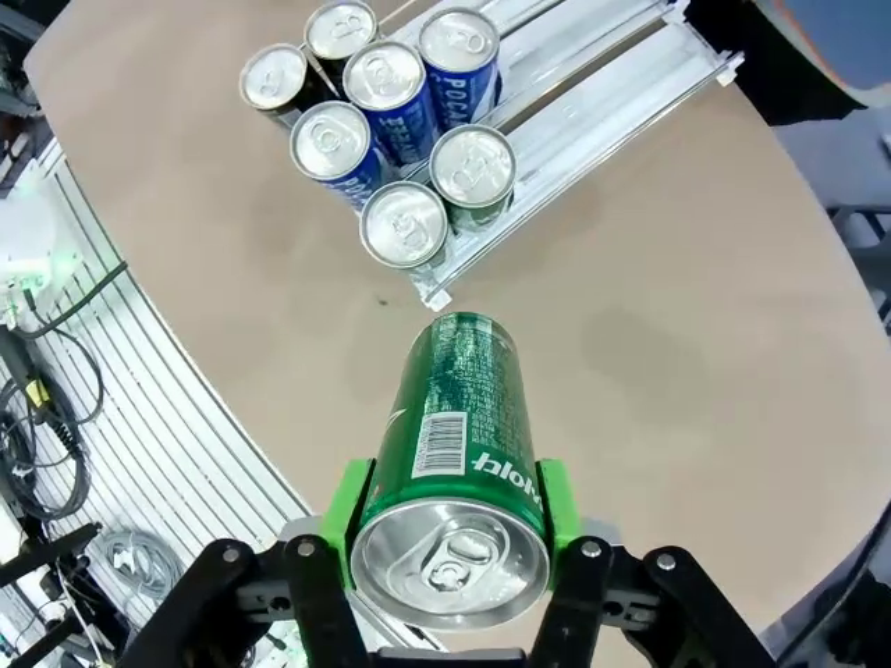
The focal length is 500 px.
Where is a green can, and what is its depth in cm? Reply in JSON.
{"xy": [450, 553], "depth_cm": 10.7}
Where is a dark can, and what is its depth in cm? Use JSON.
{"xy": [280, 84], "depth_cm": 29.7}
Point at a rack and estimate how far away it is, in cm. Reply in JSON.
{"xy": [595, 70], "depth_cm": 39.7}
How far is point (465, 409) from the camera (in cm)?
13.5
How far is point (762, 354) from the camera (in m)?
0.415
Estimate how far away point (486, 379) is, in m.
0.157
